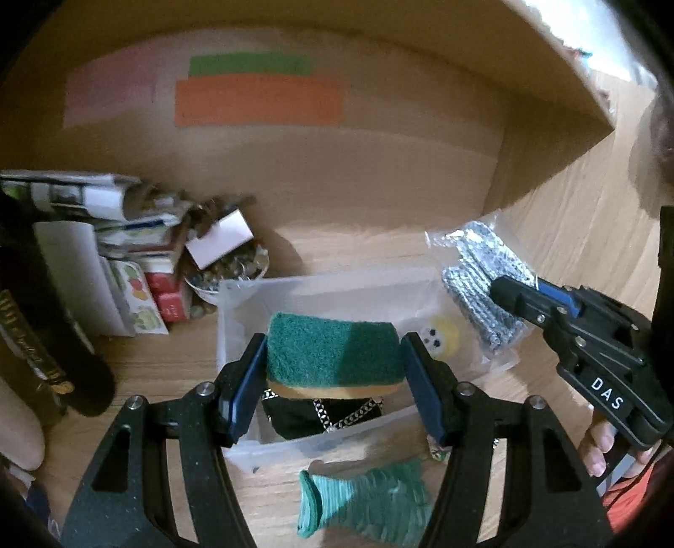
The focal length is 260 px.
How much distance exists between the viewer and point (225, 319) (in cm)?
19.5

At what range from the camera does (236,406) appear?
2.62 inches

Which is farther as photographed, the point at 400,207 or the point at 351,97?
the point at 400,207

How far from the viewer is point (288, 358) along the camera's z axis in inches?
3.92

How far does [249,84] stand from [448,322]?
1.148ft

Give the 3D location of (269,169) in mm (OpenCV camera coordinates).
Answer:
(-83, -128, 296)

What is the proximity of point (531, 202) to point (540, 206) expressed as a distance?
0.021 m

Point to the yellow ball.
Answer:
(442, 337)

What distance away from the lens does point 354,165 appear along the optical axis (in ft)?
1.079

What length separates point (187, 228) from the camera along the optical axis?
9.50 inches

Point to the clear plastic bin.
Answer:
(236, 304)

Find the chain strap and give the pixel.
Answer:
[320,415]

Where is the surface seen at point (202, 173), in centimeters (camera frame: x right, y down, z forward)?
(-16.3, -12.0, 26.9)

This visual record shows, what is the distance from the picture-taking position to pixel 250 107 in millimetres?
242

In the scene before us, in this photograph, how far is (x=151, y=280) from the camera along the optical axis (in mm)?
212

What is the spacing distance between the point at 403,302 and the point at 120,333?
1.166ft

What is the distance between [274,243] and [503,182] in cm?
41.4

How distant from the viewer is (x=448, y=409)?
2.57 inches

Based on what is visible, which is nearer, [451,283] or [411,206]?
[451,283]

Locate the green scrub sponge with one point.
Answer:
[333,350]
